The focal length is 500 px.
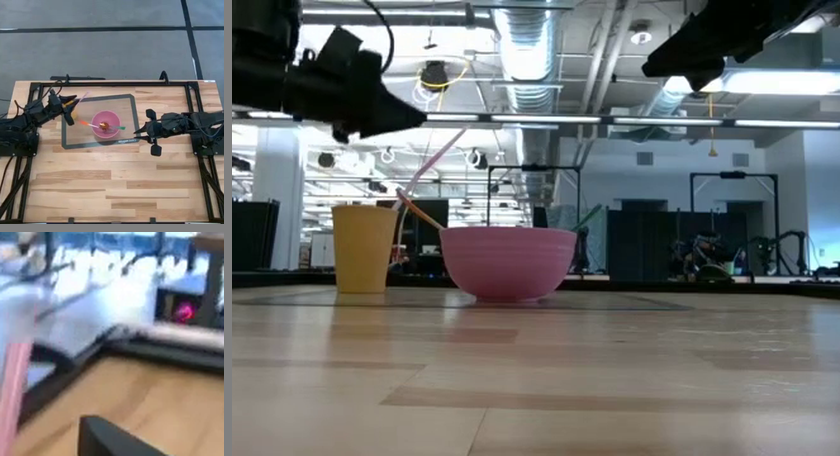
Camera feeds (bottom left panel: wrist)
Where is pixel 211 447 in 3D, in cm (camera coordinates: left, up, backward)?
(-9.8, -10.7, -55.1)

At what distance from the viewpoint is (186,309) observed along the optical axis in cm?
262.6

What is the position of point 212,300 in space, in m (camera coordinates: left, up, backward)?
(-0.366, 0.164, -2.057)

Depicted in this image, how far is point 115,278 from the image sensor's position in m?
4.749

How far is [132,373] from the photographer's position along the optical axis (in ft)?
2.366

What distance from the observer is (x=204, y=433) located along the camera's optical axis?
1.895 feet

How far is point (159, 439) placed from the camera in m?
0.558

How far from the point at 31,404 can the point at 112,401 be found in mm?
102

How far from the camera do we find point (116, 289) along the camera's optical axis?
442.2cm

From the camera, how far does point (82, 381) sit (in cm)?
68.2

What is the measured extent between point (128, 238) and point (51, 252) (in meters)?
0.675

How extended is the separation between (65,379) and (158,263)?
3.858 metres

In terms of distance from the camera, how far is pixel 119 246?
4536 millimetres

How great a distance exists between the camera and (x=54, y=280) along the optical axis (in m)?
4.677

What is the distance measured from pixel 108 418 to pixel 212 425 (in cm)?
11.2

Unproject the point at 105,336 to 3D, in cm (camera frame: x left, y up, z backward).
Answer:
(1.2, 1.2, -79.9)
